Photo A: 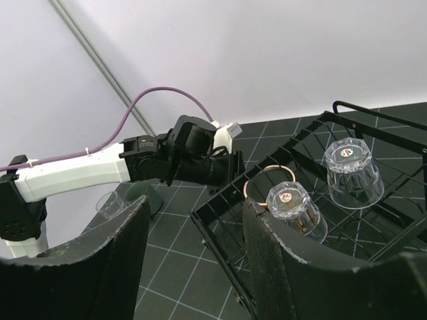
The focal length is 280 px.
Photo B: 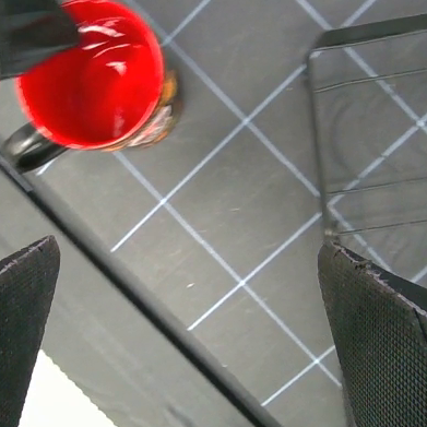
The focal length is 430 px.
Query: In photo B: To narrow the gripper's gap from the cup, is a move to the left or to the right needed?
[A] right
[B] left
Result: B
